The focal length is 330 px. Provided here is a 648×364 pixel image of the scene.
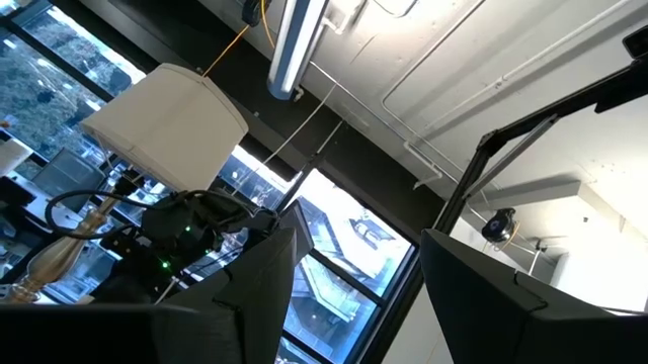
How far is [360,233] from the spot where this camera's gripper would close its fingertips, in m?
3.583

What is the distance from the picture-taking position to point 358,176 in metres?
3.627

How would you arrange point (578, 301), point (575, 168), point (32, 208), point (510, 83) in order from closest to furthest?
point (578, 301) → point (32, 208) → point (510, 83) → point (575, 168)

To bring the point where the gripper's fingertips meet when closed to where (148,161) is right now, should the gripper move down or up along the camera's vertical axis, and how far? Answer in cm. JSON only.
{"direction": "up", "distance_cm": 6.0}

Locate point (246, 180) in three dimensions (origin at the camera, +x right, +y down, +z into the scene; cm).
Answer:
(-84.6, -5.1, 344.7)

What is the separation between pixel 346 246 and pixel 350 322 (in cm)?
80.9

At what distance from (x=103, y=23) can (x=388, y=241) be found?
3752 mm

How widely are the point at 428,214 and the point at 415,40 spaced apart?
199.1cm

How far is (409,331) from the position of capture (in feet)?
10.676

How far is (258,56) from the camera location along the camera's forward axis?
11.663 ft

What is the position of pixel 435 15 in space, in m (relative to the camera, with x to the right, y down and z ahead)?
(0.738, -1.153, 2.208)

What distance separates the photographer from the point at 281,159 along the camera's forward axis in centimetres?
347.4

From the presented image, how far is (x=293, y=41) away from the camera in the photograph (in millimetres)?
2140

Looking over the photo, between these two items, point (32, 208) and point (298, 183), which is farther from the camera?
point (298, 183)

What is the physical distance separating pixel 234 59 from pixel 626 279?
4.231 m

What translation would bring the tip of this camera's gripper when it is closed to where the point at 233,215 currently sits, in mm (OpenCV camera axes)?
(-163, 31, 425)

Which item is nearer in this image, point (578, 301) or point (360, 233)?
point (578, 301)

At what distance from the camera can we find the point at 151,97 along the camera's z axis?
59.1 centimetres

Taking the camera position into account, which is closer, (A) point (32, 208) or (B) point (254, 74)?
(A) point (32, 208)

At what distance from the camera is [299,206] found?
1.293 metres

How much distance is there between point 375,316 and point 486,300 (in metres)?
3.803

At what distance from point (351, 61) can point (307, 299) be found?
2418 mm

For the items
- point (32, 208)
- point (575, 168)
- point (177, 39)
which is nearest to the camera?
point (32, 208)

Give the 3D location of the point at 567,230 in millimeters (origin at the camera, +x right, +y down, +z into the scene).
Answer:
(2235, 416, 3017)

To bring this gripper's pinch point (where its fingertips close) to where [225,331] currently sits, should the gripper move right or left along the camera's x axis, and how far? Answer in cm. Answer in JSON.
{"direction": "left", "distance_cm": 2.7}

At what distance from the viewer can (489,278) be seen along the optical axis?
0.070 m

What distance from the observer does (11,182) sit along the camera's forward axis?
1671 mm
